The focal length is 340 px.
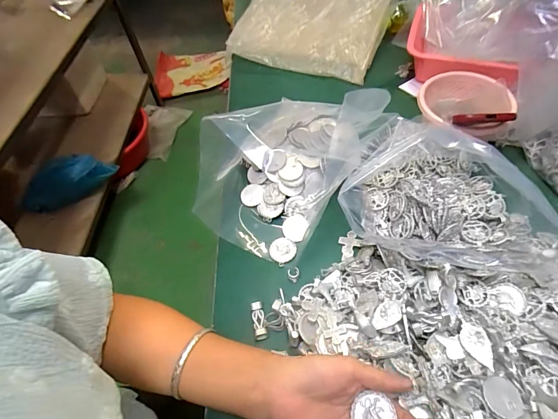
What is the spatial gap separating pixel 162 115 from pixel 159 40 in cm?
54.3

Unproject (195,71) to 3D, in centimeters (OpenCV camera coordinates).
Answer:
(-44.9, -75.4, 187.7)

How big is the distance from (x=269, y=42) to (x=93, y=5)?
0.833 meters

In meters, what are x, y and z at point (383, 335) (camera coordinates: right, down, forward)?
(0.117, 0.140, 0.374)

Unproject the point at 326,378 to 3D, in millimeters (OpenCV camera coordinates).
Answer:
(40, 139, 282)

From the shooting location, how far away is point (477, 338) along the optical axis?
13.40 inches

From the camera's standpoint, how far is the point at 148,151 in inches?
61.71

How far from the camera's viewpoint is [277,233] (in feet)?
1.618

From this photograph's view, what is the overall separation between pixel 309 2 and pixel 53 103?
1202mm

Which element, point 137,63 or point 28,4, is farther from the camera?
point 137,63

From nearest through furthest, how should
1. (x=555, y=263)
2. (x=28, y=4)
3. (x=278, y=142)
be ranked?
(x=555, y=263), (x=278, y=142), (x=28, y=4)

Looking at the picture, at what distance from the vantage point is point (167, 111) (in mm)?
1775

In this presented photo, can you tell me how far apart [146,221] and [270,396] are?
50.10 inches

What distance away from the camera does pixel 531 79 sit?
1.653ft

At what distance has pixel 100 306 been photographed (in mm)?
331

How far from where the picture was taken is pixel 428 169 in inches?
18.29

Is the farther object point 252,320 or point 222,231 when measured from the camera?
point 222,231

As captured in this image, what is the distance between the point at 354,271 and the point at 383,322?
3.09 inches

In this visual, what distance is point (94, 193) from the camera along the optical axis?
1.213 metres

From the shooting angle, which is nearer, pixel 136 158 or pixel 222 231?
pixel 222 231

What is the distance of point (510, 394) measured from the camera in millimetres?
321

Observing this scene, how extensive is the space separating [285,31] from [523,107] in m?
0.514

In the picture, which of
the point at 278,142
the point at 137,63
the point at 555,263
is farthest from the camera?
the point at 137,63
